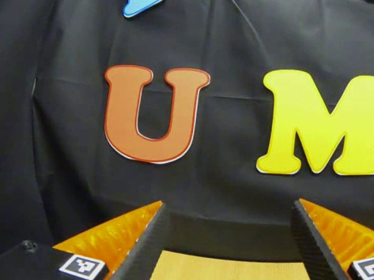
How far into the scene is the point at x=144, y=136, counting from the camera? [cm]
67.6 centimeters.

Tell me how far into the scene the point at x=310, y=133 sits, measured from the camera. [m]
It's roughly 0.553 meters from the lens.

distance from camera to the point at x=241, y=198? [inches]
Close to 24.3 inches.

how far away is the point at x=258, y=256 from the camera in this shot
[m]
The depth is 0.637 meters.

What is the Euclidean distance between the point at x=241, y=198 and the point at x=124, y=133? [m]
About 0.365 meters apart.

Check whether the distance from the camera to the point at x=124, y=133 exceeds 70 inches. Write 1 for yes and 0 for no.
0

